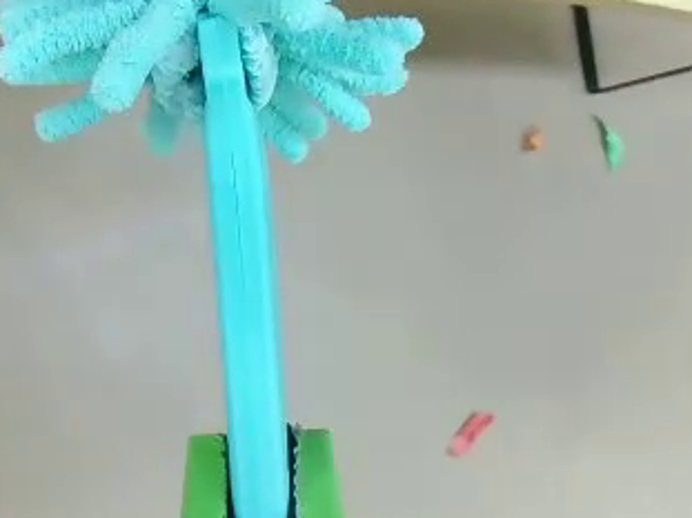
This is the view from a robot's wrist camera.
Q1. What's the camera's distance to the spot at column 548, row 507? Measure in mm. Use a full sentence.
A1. Measured from the camera, the spot at column 548, row 507 is 494 mm away.

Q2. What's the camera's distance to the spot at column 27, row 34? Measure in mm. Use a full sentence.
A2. Measured from the camera, the spot at column 27, row 34 is 127 mm away.

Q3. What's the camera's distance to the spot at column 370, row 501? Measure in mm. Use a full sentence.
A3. Measured from the camera, the spot at column 370, row 501 is 425 mm away.

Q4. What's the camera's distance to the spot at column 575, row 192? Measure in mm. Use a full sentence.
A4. Measured from the camera, the spot at column 575, row 192 is 507 mm away.

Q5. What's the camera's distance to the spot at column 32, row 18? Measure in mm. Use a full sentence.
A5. Measured from the camera, the spot at column 32, row 18 is 128 mm away.

